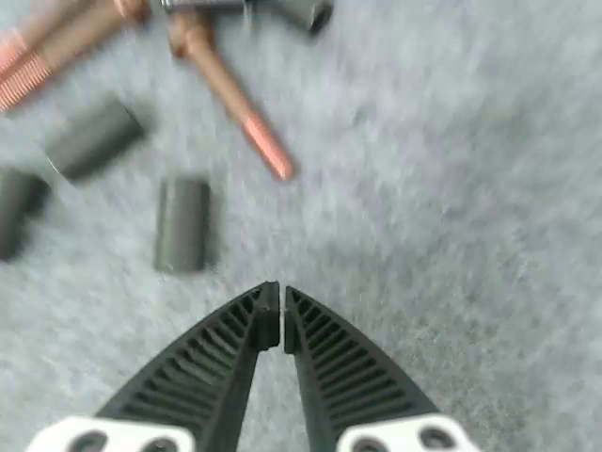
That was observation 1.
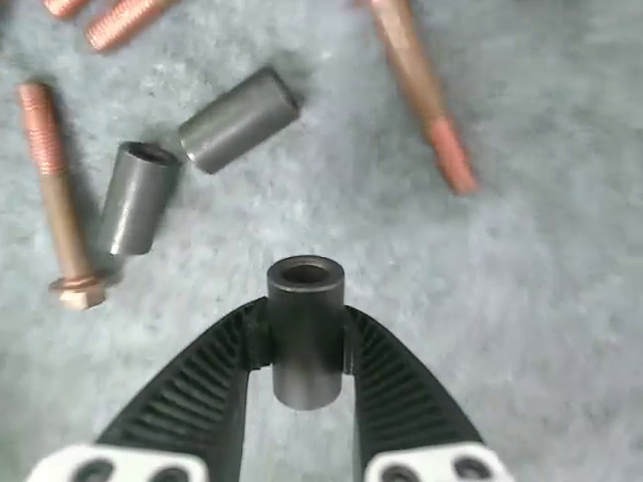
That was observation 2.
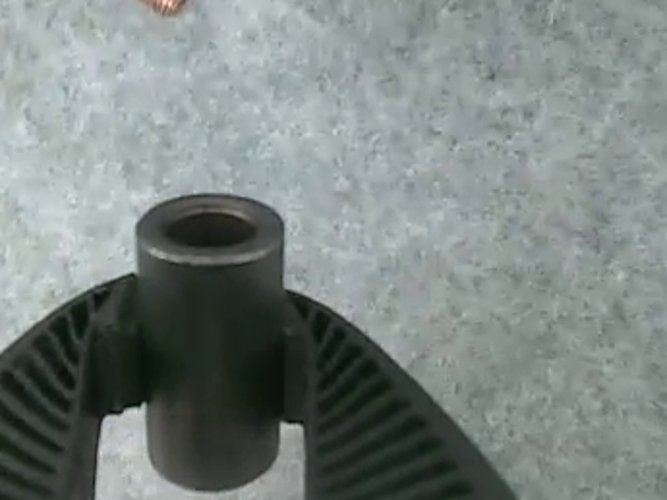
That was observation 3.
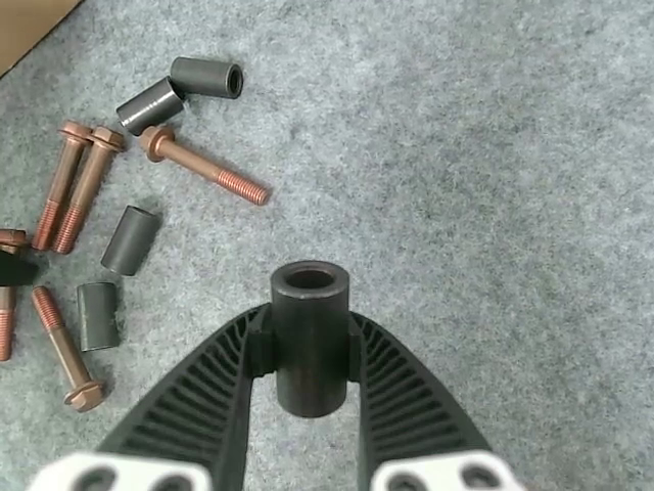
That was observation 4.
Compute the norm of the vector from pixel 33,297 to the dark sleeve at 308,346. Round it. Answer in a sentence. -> I'd say 0.21 meters.
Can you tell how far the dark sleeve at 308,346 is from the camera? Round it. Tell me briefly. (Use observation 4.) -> Approximately 0.12 meters.
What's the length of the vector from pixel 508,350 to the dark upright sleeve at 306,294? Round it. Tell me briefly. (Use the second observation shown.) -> approx 0.11 meters
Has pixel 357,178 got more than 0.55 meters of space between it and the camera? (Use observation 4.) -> no
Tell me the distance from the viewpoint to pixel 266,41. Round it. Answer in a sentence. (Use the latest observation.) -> It's 0.25 meters away.
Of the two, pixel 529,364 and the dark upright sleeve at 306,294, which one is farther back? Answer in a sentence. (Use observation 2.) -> The farther one is pixel 529,364.
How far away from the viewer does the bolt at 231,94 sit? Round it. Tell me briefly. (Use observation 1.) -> 0.17 meters.
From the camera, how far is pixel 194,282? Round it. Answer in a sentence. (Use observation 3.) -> The camera is 0.11 meters from pixel 194,282.
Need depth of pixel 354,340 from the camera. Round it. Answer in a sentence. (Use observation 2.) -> The camera is 0.12 meters from pixel 354,340.
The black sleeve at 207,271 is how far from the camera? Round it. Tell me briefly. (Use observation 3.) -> Roughly 0.11 meters.
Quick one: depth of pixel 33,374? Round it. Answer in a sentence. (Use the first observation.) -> Pixel 33,374 sits about 0.16 meters away.
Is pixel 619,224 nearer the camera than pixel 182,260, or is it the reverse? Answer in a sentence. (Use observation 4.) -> Pixel 619,224 is closer.
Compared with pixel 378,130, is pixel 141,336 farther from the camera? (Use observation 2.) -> yes
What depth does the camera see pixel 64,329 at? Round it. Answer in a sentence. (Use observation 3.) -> That's 0.12 meters.
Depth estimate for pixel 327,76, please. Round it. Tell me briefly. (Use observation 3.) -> About 0.23 meters from the camera.
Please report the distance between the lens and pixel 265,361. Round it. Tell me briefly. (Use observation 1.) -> Approximately 0.16 meters.
